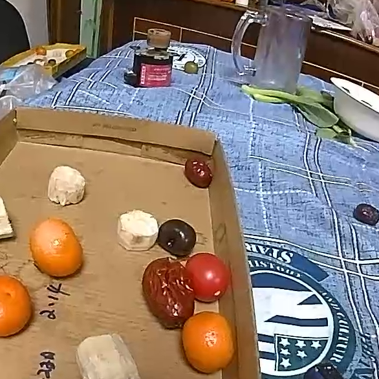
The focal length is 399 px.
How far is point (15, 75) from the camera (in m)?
1.00
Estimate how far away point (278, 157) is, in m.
0.43
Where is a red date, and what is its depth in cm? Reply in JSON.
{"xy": [169, 292], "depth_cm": 22.6}
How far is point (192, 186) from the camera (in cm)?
35.9
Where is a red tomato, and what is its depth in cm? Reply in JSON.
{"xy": [209, 277], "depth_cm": 24.1}
